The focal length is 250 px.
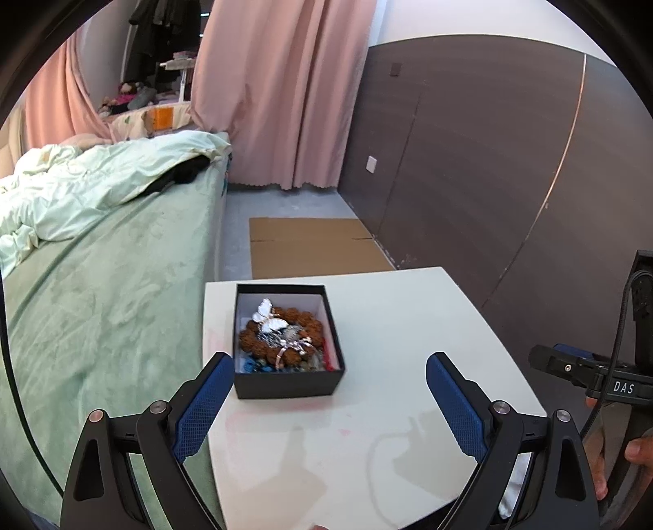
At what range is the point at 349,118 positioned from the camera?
4.721ft

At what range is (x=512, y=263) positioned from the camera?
62.7 centimetres

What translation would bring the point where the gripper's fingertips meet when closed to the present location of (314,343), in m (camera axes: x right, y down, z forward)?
(-0.015, 0.031, 0.143)

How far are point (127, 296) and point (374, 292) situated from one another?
39.5 cm

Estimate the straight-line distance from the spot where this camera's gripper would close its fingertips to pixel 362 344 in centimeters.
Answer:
20.1

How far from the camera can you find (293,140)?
1397 mm

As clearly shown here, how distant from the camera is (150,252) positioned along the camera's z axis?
37.6cm

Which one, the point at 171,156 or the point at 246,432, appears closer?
the point at 246,432

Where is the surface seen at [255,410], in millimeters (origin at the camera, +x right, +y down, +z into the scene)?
(-75, 131, 229)

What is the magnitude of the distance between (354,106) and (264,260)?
4.176 feet

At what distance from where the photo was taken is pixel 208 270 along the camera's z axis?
0.442 m

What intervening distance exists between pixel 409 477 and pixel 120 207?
78.2 centimetres

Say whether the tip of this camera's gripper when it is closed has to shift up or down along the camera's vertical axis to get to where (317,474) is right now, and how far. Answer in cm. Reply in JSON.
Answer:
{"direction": "down", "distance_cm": 14.7}

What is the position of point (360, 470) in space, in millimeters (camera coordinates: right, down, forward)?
(32, 185, 198)

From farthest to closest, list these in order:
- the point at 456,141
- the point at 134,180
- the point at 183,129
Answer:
1. the point at 183,129
2. the point at 456,141
3. the point at 134,180

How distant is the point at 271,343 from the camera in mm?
271

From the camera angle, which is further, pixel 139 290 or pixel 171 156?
pixel 171 156

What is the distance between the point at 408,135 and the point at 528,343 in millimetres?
1029

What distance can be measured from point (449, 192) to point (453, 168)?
0.323 ft

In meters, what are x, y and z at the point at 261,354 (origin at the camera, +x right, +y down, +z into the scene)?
(-0.069, 0.073, 0.247)

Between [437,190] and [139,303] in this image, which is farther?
[437,190]

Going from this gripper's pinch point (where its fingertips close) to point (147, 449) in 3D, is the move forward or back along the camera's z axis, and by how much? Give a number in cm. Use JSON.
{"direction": "back", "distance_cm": 8.7}

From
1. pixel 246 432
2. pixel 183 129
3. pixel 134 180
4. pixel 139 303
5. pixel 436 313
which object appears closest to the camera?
pixel 246 432

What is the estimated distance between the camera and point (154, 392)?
210mm

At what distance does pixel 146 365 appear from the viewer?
0.756 ft

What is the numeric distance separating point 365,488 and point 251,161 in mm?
1698

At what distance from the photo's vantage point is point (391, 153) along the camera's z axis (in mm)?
1169
